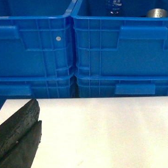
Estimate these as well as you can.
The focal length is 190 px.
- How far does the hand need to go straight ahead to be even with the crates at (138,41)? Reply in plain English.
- Something like 0.320 m.
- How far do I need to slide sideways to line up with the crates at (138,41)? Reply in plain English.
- Maybe 0.079 m right.
